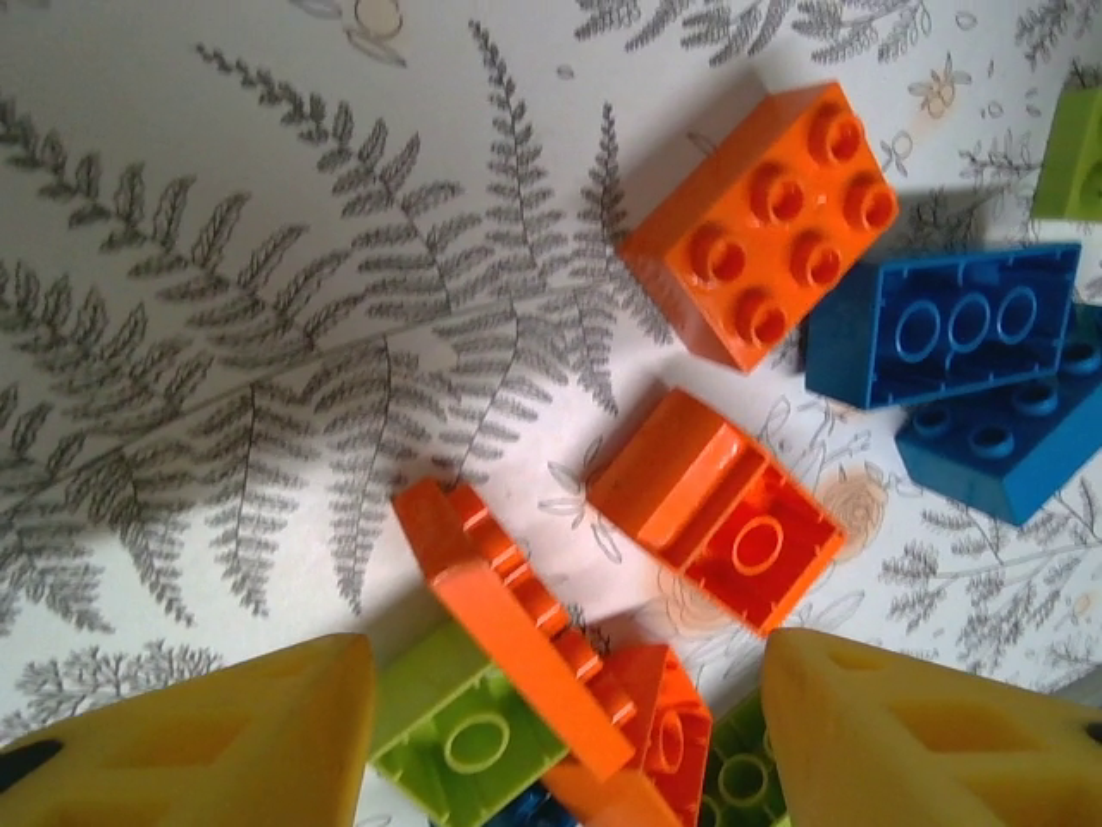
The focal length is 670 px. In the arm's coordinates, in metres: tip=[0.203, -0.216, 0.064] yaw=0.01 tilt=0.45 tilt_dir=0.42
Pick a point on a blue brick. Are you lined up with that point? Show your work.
Blue brick: pixel (927, 328)
Spot straight below the gripper: (517, 589)
Gap right in the picture ≈ 0.102 m
Gap up in the picture ≈ 0.035 m
Picture right, in the arm's axes = (cos(yaw), sin(yaw)) = (cos(0.01), sin(0.01)) = (1.000, 0.010)
Picture up, in the arm's axes = (-sin(yaw), cos(yaw)) = (-0.010, 1.000)
Move = gap right × picture right + gap up × picture up = 0.102 × (1.000, 0.010) + 0.035 × (-0.010, 1.000) = (0.102, 0.036) m
Goal = tip + move = (0.203, -0.216) + (0.102, 0.036) = (0.305, -0.180) m
Distance to move = √(0.102² + 0.036²) = 0.108 m
Lined up (within 0.02 m)? 0.108 ≥ 0.02, so no
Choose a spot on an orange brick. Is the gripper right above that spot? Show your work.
Orange brick: pixel (736, 257)
Spot straight below the gripper: (517, 589)
Gap right in the picture ≈ 0.048 m
Gap up in the picture ≈ 0.052 m
Picture right, in the arm's axes = (cos(yaw), sin(yaw)) = (cos(0.01), sin(0.01)) = (1.000, 0.010)
Picture up, in the arm's axes = (-sin(yaw), cos(yaw)) = (-0.010, 1.000)
Move = gap right × picture right + gap up × picture up = 0.048 × (1.000, 0.010) + 0.052 × (-0.010, 1.000) = (0.047, 0.052) m
Goal = tip + move = (0.203, -0.216) + (0.047, 0.052) = (0.250, -0.164) m
Distance to move = √(0.047² + 0.052²) = 0.070 m
Lined up (within 0.02 m)? 0.070 ≥ 0.02, so no
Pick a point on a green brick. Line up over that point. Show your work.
Green brick: pixel (457, 741)
Spot straight below the gripper: (517, 589)
Gap right in the picture ≈ -0.009 m
Gap up in the picture ≈ -0.040 m
Picture right, in the arm's axes = (cos(yaw), sin(yaw)) = (cos(0.01), sin(0.01)) = (1.000, 0.010)
Picture up, in the arm's axes = (-sin(yaw), cos(yaw)) = (-0.010, 1.000)
Move = gap right × picture right + gap up × picture up = -0.009 × (1.000, 0.010) + (-0.040) × (-0.010, 1.000) = (-0.009, -0.040) m
Goal = tip + move = (0.203, -0.216) + (-0.009, -0.040) = (0.194, -0.256) m
Distance to move = √((-0.009)² + (-0.040)²) = 0.041 m
Lined up already (within 0.02 m)? 0.041 ≥ 0.02, so no
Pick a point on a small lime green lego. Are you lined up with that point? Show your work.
Small lime green lego: pixel (1070, 185)
Spot straight below the gripper: (517, 589)
Gap right in the picture ≈ 0.161 m
Gap up in the picture ≈ 0.065 m
Picture right, in the arm's axes = (cos(yaw), sin(yaw)) = (cos(0.01), sin(0.01)) = (1.000, 0.010)
Picture up, in the arm's axes = (-sin(yaw), cos(yaw)) = (-0.010, 1.000)
Move = gap right × picture right + gap up × picture up = 0.161 × (1.000, 0.010) + 0.065 × (-0.010, 1.000) = (0.160, 0.067) m
Goal = tip + move = (0.203, -0.216) + (0.160, 0.067) = (0.363, -0.149) m
Distance to move = √(0.160² + 0.067²) = 0.173 m
Lined up (within 0.02 m)? 0.173 ≥ 0.02, so no
